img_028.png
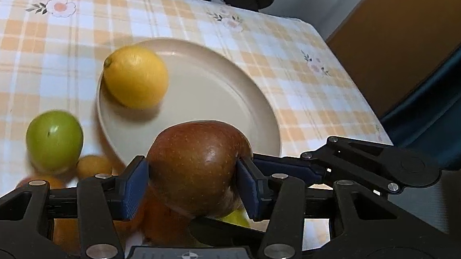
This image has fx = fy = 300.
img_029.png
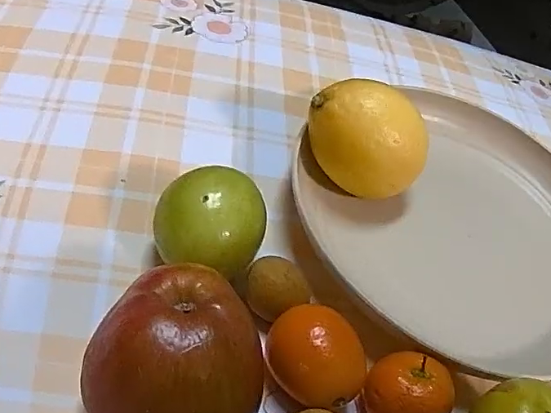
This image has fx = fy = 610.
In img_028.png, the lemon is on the left.
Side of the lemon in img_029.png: right.
